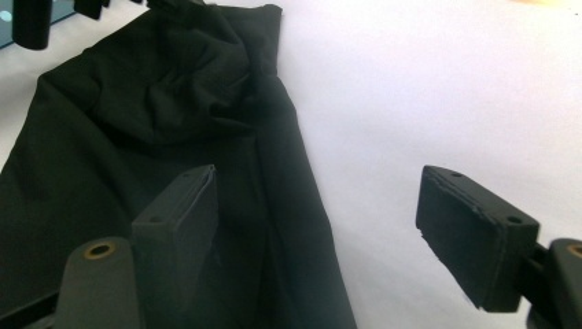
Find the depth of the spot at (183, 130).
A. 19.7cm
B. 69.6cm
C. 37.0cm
A

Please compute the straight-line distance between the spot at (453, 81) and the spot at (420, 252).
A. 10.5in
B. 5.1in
B

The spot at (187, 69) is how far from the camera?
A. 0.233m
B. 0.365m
A

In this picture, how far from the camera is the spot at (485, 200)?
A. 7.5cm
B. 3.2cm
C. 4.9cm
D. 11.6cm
A

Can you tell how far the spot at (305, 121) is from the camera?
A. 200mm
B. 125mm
A

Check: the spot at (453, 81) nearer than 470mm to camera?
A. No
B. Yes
B

